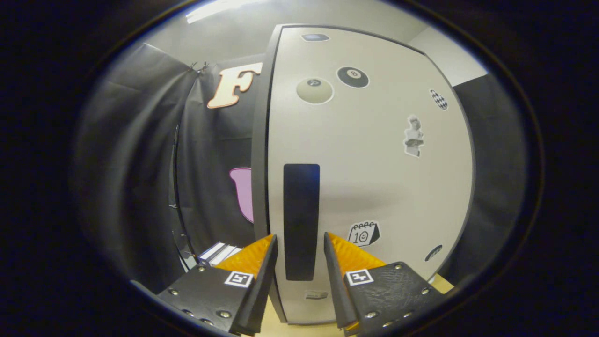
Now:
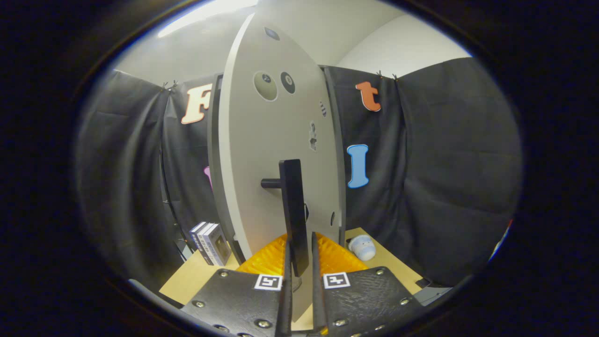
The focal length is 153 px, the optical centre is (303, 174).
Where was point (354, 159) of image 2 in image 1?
hidden
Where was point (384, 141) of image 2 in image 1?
hidden
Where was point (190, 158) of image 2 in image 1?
[213, 154]
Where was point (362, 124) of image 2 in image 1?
hidden
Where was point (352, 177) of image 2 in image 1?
hidden
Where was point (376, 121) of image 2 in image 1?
hidden
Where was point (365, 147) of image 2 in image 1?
hidden
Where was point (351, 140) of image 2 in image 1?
hidden
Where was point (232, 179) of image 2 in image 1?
moved
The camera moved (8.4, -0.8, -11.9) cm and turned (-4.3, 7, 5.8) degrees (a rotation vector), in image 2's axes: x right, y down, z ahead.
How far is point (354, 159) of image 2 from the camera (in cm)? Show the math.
Match in image 1: hidden, so can't triangulate
Depth by eye ≈ 84.3 cm
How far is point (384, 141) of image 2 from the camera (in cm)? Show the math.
Match in image 1: hidden, so can't triangulate
Depth by eye ≈ 85.3 cm
